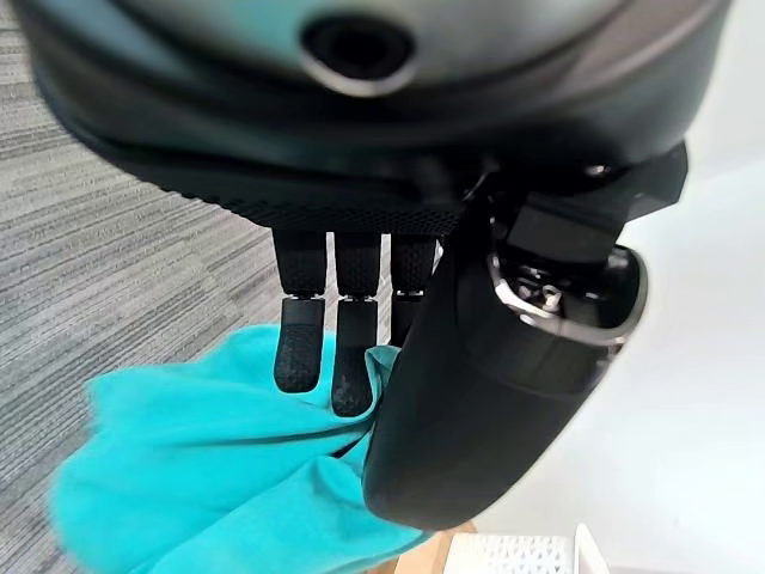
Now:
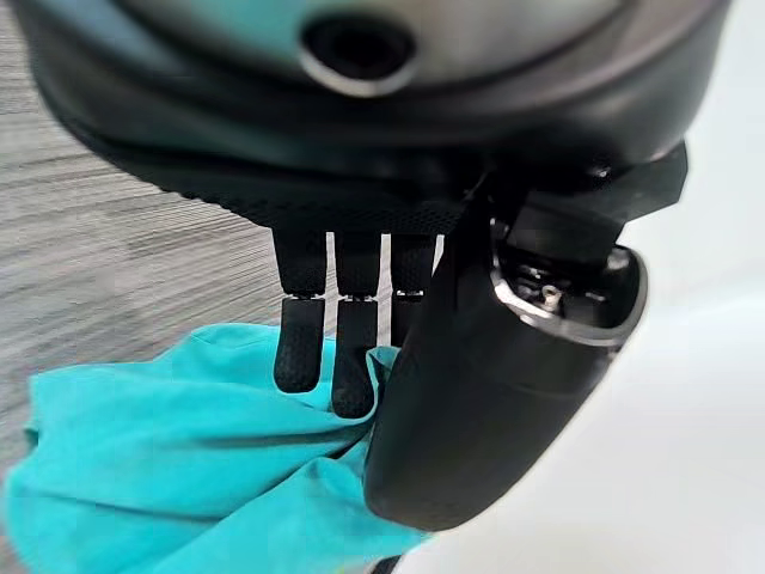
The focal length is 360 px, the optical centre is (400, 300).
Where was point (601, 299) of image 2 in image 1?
on the gripper
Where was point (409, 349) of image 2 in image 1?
on the gripper
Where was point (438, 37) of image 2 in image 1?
on the gripper
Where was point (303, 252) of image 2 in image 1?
on the gripper
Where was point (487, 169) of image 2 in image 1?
on the gripper
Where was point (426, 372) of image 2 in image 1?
on the gripper
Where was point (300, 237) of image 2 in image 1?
on the gripper
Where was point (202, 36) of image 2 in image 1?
on the gripper
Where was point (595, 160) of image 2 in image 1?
on the gripper
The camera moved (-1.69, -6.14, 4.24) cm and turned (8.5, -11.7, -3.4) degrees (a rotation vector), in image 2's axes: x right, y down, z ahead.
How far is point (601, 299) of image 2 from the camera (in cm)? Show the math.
In image 1: it moves with the camera, so can't triangulate
Estimated depth ≈ 7.2 cm
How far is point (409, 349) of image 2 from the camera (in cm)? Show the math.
In image 1: it moves with the camera, so can't triangulate
Estimated depth ≈ 8.1 cm
